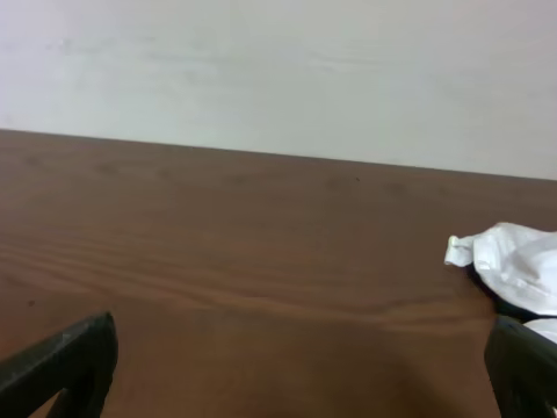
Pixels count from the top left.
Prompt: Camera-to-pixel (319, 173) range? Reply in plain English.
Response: In this image, the depth of pixel (319, 173) is roughly 22 inches.

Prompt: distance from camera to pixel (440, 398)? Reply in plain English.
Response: Along the camera's viewing axis, pixel (440, 398) is 10 inches out.

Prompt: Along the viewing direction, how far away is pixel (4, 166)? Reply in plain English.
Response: Seen from the camera, pixel (4, 166) lies at a depth of 22 inches.

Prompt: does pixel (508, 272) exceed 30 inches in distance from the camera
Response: no

